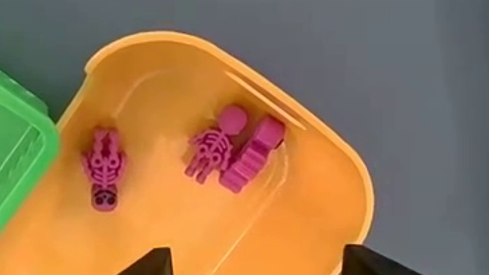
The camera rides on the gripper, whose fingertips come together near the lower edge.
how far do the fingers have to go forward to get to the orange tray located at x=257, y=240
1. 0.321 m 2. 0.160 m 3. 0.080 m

3.

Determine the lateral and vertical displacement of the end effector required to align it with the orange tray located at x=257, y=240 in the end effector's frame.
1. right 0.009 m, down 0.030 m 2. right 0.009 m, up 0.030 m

1.

